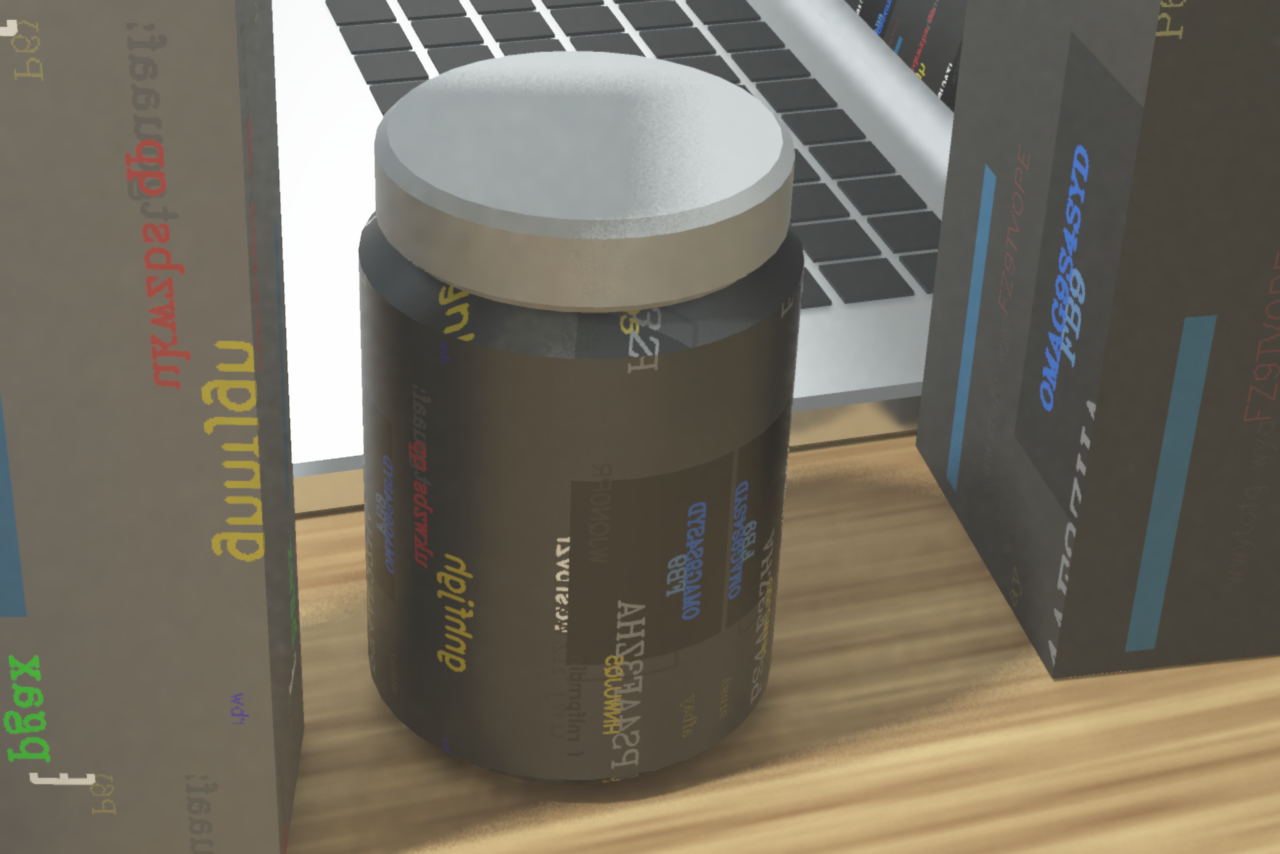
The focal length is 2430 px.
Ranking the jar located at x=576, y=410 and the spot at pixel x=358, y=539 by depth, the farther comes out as the spot at pixel x=358, y=539.
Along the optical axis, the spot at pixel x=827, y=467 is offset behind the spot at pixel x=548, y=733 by 3.9 in.
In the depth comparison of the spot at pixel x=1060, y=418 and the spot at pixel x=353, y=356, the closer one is the spot at pixel x=1060, y=418.
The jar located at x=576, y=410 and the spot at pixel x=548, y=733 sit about 2.4 in from each other.
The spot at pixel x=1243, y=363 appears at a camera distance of 15.8 in.
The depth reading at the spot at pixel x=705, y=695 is 15.5 in.
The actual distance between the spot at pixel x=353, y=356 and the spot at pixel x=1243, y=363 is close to 7.2 in.
